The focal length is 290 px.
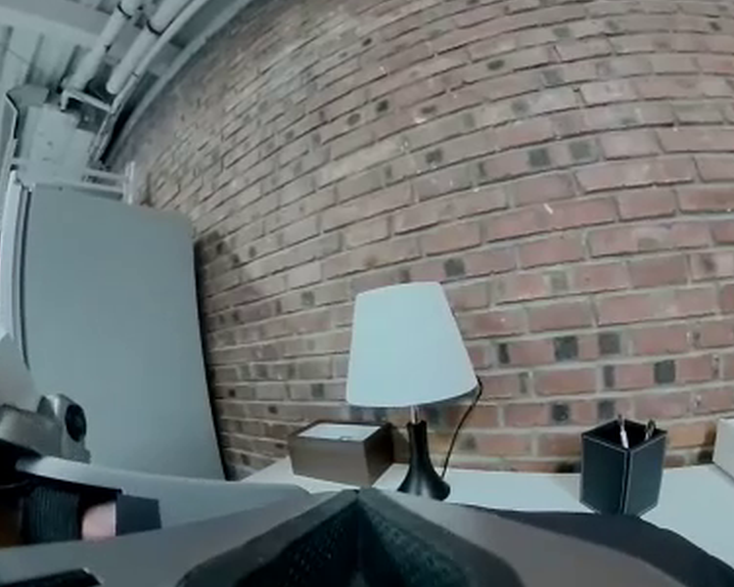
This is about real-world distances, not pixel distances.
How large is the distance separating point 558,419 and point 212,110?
1.464 meters

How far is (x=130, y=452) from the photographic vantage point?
0.578 metres

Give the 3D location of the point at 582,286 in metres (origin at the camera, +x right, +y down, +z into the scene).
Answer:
(0.375, -0.024, 0.459)

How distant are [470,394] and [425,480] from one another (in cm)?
18.8

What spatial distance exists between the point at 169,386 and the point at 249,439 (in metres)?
0.302

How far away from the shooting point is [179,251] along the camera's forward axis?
85.2cm

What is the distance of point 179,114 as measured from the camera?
3.857ft

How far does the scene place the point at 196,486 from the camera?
2.79 inches

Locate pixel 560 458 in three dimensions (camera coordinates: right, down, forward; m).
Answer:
(0.367, 0.294, 0.440)

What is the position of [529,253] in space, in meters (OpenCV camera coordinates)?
(0.293, -0.079, 0.506)

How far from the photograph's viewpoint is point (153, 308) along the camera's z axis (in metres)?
0.746

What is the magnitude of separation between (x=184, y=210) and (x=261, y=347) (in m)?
0.689

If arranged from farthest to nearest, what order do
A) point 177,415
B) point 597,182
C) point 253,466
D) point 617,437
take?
point 253,466
point 177,415
point 597,182
point 617,437

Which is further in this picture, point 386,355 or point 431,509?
point 386,355

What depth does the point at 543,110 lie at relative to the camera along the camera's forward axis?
0.501 meters

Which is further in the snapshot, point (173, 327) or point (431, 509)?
point (173, 327)

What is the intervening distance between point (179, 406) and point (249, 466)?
1.026 ft

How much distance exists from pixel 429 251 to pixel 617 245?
34.7cm

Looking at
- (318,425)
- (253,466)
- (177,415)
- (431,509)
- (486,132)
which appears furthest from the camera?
(253,466)

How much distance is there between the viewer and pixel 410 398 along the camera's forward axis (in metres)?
0.371

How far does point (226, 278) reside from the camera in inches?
35.60

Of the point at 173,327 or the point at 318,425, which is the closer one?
the point at 318,425

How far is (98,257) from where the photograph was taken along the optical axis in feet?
2.060
